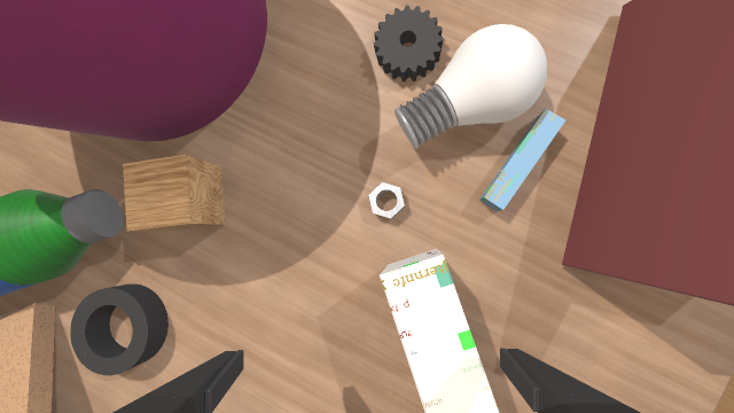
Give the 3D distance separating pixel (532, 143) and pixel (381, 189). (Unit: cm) 8.8
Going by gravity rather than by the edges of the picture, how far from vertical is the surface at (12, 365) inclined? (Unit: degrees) 69
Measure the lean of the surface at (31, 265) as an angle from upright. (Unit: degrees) 31
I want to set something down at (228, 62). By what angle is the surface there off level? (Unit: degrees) 82
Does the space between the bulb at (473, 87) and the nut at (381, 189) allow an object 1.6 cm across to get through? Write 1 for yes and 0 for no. 1
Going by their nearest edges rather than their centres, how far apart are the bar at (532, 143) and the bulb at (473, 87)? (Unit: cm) 0.9
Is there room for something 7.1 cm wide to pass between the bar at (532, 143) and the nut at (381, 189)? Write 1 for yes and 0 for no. 0
